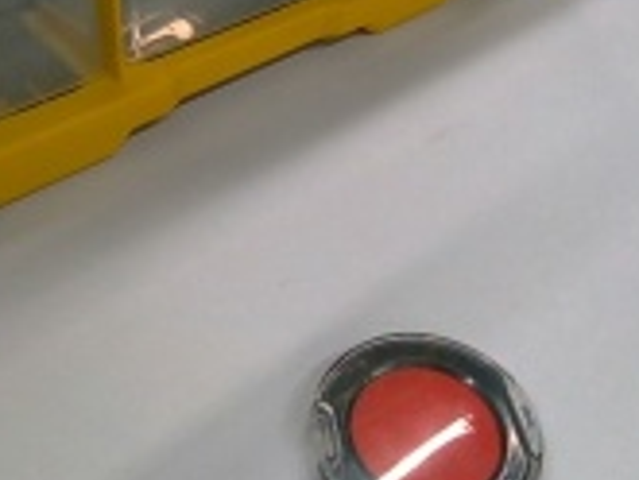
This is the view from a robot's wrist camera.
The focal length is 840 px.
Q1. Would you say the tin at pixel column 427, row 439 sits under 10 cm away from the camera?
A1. No

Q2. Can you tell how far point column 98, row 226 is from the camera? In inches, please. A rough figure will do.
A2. 11 in

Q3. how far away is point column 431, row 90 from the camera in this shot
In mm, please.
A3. 360 mm

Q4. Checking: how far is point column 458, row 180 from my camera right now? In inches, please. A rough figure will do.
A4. 13 in

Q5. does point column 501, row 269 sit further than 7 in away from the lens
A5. Yes

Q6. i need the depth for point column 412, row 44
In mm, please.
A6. 383 mm

